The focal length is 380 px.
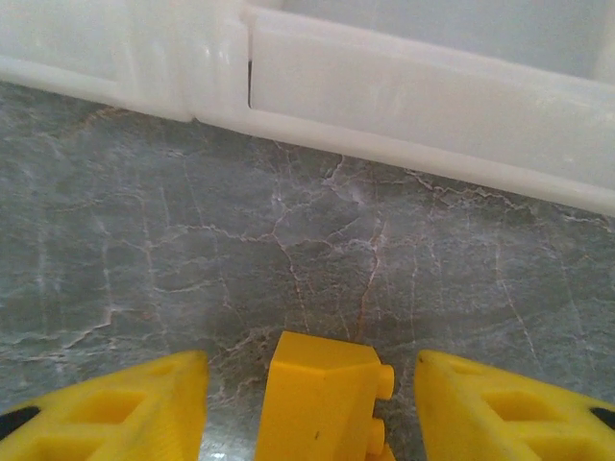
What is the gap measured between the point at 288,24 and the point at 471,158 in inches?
1.92

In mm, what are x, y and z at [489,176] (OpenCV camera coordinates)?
(42, -12, 88)

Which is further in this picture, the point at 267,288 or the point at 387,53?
the point at 267,288

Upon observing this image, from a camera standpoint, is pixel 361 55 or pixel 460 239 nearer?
pixel 361 55

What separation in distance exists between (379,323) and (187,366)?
2.38 inches

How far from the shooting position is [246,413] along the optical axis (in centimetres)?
11.7

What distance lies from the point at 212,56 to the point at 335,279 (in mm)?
72

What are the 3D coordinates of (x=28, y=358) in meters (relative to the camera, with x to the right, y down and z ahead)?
(-0.091, 0.042, 0.119)

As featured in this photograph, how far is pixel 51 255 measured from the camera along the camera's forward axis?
0.120 metres

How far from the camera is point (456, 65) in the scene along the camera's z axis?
0.073 meters

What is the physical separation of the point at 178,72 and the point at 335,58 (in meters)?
0.034

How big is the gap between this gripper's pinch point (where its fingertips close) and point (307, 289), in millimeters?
29

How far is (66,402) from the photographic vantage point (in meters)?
0.065

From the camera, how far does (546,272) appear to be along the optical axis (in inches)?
4.59

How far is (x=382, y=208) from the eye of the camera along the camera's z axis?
11.8 centimetres

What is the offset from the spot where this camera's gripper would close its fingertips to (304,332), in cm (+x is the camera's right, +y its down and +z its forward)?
(-0.3, -0.2, 2.4)

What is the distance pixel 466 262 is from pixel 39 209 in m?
0.138

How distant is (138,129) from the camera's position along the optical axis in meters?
0.121

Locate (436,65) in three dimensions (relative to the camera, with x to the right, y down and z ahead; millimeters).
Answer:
(25, -32, 73)

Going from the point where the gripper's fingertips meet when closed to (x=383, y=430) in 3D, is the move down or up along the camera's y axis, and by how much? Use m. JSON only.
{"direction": "down", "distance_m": 0.028}

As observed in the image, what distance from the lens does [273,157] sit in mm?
120

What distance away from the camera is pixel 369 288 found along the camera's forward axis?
0.118 meters

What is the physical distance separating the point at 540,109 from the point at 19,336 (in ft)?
0.519

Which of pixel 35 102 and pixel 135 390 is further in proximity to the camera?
pixel 35 102

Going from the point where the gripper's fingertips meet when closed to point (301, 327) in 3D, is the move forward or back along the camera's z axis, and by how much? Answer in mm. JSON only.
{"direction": "forward", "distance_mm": 24}
